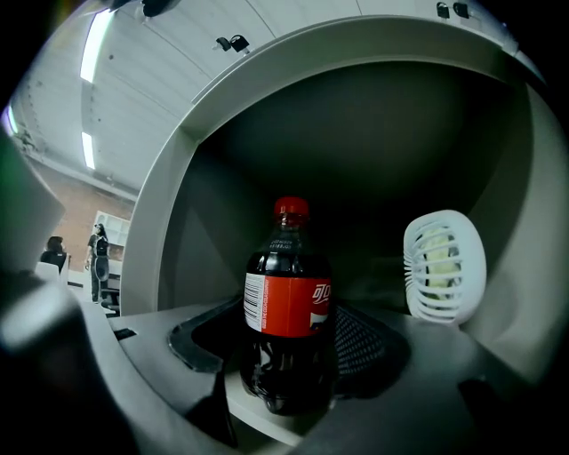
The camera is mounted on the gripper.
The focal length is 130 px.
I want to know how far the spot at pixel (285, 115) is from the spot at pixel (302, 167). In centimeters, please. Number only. 7.4
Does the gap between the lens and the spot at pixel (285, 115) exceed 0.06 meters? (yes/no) yes
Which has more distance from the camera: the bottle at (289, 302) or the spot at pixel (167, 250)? spot at pixel (167, 250)
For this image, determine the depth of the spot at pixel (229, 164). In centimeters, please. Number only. 16.4
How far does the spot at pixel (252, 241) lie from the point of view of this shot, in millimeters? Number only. 201
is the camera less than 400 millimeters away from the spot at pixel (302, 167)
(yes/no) yes
